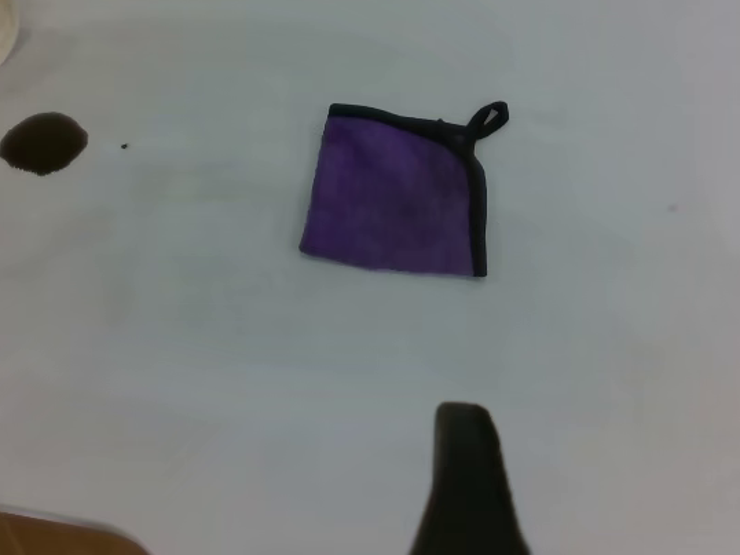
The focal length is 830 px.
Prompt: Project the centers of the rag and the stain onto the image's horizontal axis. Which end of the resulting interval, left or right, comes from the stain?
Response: Left

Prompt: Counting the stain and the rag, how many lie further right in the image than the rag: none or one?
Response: None

